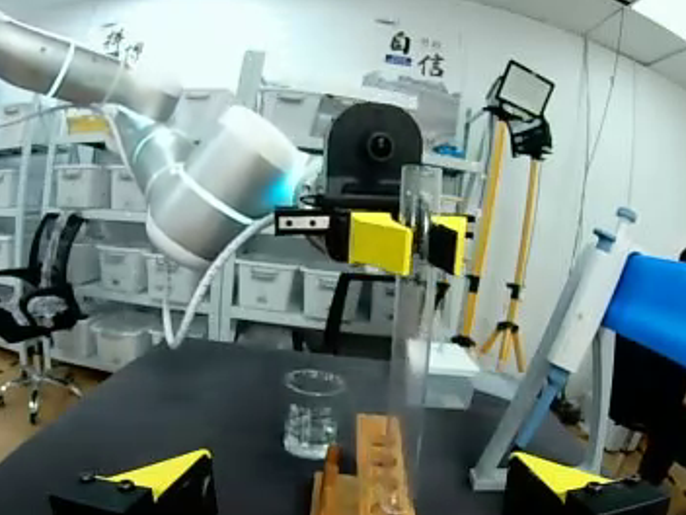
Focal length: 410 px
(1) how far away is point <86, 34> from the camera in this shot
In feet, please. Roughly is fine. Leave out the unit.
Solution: 8
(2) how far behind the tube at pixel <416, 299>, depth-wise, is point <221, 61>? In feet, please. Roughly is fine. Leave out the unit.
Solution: 7
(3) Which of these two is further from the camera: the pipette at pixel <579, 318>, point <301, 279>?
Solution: point <301, 279>
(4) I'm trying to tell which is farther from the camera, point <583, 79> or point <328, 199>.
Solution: point <583, 79>
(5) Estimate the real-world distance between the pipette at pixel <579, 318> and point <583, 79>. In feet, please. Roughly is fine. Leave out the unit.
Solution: 9
